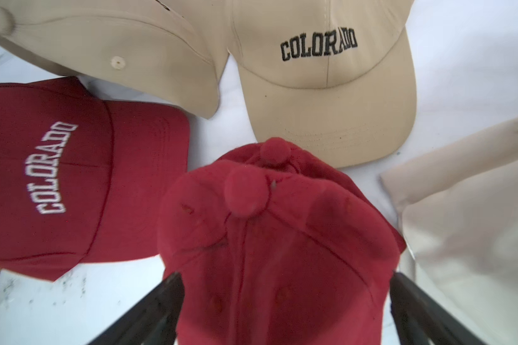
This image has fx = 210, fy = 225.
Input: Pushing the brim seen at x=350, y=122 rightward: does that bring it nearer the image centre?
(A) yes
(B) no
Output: B
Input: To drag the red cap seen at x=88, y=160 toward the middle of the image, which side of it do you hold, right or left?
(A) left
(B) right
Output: B
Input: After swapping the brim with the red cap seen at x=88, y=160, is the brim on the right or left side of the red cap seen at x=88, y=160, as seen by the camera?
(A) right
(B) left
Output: B
